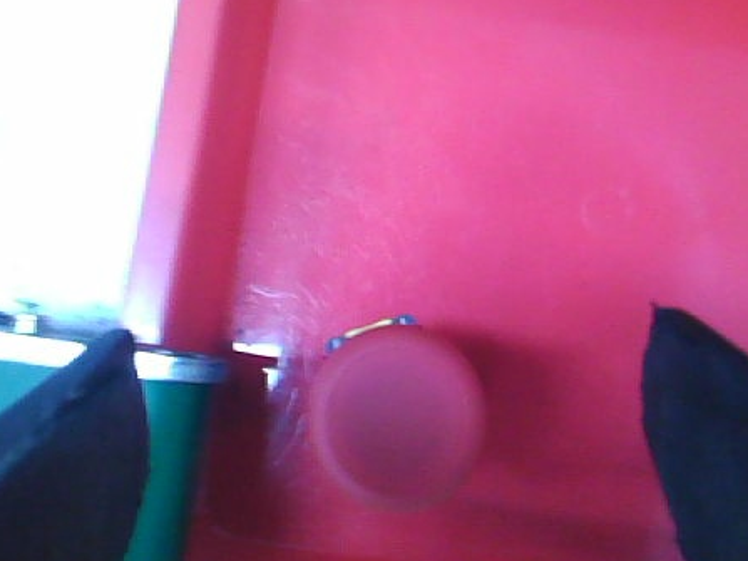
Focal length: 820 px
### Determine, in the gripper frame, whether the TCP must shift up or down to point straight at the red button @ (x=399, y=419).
down

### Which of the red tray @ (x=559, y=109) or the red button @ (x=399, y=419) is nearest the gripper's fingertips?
red button

